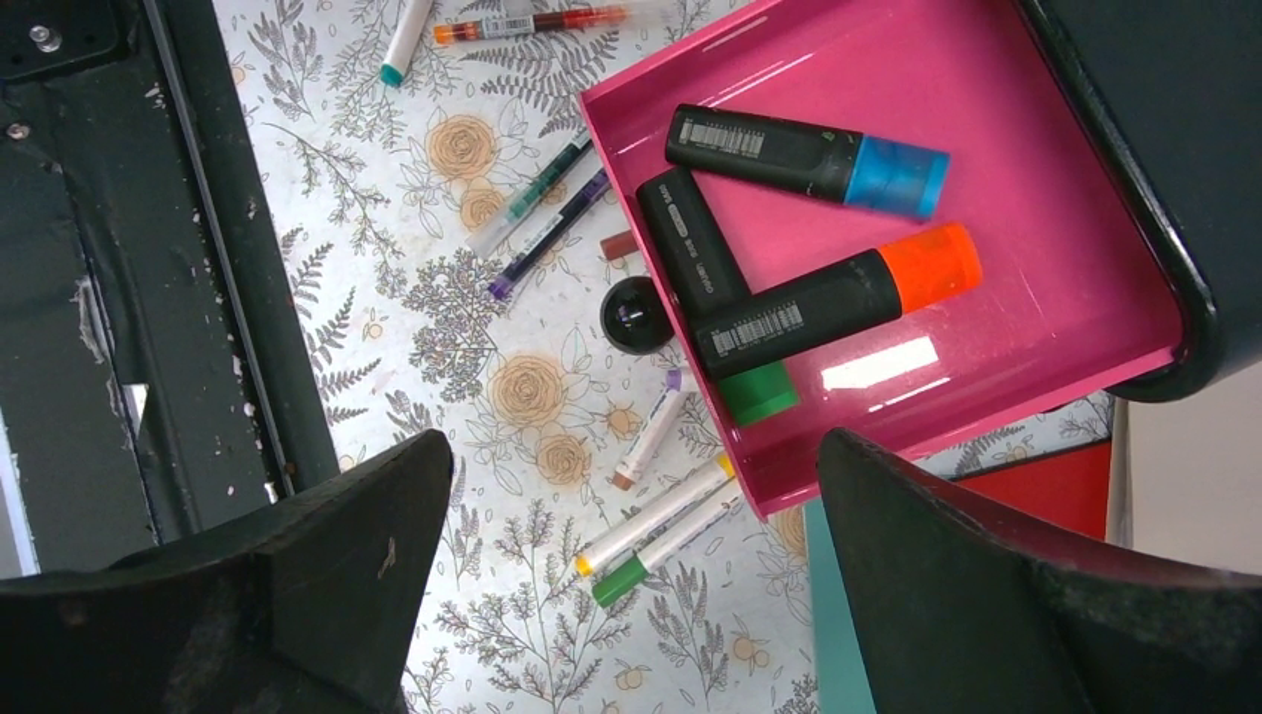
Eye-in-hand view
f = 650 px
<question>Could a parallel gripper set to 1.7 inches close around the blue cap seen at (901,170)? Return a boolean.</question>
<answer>true</answer>
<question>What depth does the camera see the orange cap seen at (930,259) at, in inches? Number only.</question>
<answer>9.0</answer>
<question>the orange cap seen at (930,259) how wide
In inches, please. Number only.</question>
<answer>1.2</answer>
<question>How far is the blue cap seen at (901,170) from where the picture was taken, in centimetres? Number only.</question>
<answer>23.3</answer>
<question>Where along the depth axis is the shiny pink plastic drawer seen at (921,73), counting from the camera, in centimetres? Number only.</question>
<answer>24.6</answer>
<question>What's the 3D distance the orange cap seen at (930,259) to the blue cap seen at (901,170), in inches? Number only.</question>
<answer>1.4</answer>
